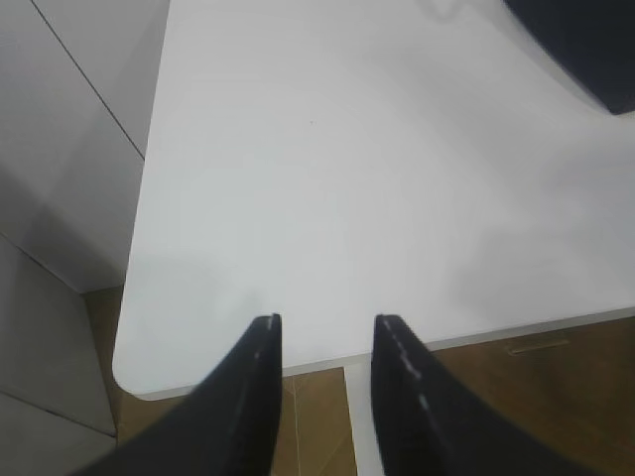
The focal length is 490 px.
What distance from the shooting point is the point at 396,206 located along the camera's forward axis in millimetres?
395

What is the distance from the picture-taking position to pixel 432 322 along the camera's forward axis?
334mm

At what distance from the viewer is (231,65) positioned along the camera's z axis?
557 millimetres

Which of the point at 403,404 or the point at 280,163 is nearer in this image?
the point at 403,404

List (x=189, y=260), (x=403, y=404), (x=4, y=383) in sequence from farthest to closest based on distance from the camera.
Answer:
(x=4, y=383), (x=189, y=260), (x=403, y=404)

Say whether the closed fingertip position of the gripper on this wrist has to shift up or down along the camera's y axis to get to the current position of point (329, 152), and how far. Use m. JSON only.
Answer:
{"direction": "up", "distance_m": 0.099}

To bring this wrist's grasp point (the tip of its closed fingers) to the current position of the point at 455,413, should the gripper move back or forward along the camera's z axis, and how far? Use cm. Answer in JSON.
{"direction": "back", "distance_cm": 4.4}

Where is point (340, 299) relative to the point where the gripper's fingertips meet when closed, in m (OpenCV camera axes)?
(0.015, 0.023, 0.239)

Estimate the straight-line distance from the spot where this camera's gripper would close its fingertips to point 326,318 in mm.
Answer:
236

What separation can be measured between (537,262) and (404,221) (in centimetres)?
9.9

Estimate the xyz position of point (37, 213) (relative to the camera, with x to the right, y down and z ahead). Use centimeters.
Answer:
(-59.9, -1.6, 105.3)

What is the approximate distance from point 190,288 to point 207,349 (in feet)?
0.189

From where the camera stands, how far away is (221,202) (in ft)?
1.443

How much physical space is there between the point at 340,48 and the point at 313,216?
0.222 meters

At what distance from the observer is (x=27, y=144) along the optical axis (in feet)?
2.946

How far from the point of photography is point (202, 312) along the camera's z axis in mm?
380

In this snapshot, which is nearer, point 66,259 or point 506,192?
point 506,192

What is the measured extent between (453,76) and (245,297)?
283 millimetres

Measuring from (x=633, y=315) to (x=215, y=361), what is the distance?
0.285 metres

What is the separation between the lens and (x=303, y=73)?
519mm

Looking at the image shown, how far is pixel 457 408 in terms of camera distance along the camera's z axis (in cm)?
7.8

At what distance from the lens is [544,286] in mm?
331

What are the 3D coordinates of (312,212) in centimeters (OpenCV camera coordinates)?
(-0.4, -0.7, 41.0)

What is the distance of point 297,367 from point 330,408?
0.730 meters

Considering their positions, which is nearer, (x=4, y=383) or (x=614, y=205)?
(x=614, y=205)

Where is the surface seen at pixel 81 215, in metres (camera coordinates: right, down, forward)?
(-0.524, -0.012, 1.093)

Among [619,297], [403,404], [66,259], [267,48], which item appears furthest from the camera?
[66,259]
